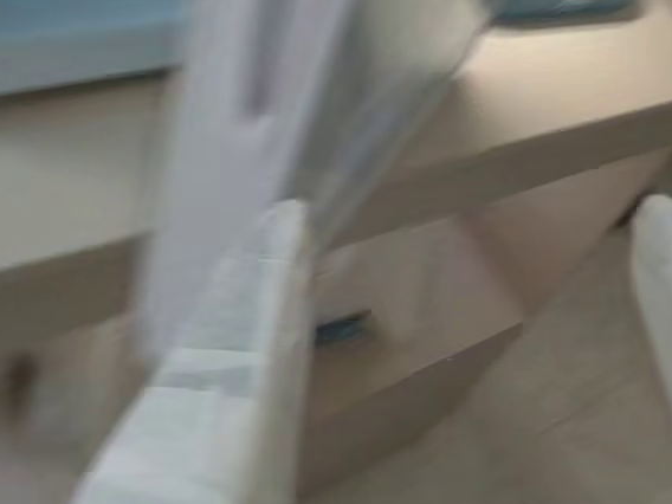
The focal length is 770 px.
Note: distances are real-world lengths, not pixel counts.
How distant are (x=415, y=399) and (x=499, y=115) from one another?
2.127ft

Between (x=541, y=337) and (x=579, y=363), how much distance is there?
0.360ft

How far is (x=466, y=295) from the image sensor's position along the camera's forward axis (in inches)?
45.95

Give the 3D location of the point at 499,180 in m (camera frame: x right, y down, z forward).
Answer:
(0.145, -0.063, 0.663)

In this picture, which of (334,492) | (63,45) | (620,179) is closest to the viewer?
(63,45)

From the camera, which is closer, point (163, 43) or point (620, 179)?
point (163, 43)

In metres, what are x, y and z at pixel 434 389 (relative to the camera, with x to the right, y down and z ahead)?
(0.158, 0.216, 1.196)

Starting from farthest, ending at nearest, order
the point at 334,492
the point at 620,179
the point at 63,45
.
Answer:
the point at 334,492
the point at 620,179
the point at 63,45

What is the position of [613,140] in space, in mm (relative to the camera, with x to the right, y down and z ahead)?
(272, -109, 728)

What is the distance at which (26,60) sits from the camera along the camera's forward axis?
1.464 ft

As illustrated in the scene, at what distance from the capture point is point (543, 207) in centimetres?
112.4

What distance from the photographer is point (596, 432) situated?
1598 mm

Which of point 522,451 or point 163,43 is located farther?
point 522,451

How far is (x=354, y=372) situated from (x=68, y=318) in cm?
58.4

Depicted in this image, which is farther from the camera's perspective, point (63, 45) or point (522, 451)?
point (522, 451)

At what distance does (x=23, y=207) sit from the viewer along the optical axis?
435 millimetres

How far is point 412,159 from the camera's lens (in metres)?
0.547

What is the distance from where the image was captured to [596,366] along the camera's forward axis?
5.584 feet

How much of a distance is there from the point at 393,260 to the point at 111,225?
0.502 m

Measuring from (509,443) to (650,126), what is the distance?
0.933m

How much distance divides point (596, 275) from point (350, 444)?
3.128ft

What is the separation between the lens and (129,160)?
0.474 m

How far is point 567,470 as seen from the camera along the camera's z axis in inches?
60.06
